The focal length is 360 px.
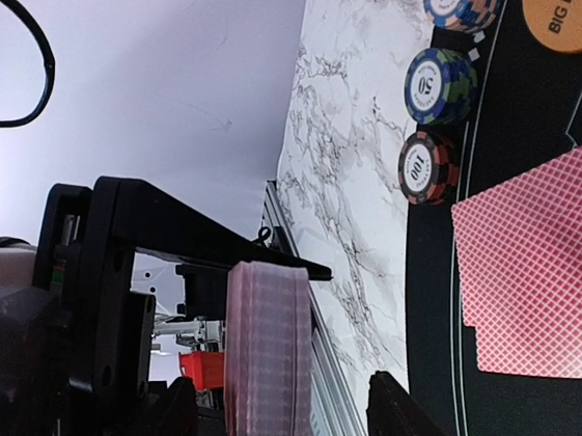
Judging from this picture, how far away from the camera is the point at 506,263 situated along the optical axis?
13.7 centimetres

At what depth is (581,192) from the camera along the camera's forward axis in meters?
0.10

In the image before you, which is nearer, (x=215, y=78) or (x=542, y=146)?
(x=542, y=146)

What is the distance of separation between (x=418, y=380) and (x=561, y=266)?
0.12m

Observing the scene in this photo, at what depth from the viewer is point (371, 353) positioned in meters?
0.26

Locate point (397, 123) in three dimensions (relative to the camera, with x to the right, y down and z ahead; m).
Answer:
(0.073, -0.064, 0.231)

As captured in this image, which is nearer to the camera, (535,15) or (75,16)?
(535,15)

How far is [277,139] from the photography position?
1.982ft

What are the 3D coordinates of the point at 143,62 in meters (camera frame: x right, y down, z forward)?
(-0.223, -0.236, 0.477)

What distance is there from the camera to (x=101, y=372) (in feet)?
0.32

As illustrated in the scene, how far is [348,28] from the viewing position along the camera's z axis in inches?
11.95

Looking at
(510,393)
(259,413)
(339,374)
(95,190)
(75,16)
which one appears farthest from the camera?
(75,16)

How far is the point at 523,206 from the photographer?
129 millimetres

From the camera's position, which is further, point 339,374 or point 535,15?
point 339,374

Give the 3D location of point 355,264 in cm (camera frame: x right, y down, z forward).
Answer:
(5.4, 3.9, 29.6)

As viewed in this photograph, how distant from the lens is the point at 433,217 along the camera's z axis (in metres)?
0.19

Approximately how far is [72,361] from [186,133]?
1.717ft

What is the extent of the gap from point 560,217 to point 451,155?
7.1 centimetres

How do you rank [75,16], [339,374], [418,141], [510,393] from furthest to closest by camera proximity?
1. [75,16]
2. [339,374]
3. [418,141]
4. [510,393]

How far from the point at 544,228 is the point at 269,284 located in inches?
4.45

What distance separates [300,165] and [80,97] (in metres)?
0.38

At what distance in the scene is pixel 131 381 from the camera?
0.421 feet

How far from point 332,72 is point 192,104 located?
27.9 cm
